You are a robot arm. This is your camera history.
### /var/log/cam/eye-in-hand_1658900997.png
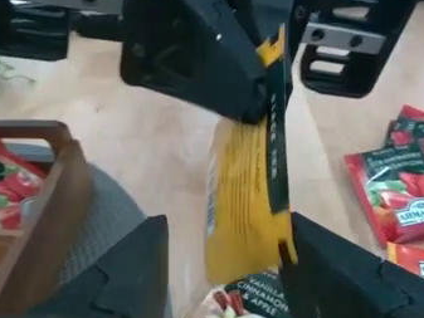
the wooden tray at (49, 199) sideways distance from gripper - left by 0.089 metres
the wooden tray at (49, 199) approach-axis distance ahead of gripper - 0.122 metres
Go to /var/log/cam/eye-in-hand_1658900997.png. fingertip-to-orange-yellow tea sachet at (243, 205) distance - 0.008 metres
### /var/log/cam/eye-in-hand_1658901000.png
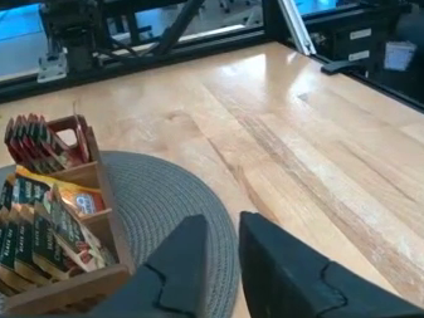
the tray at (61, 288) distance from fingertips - 0.155 metres
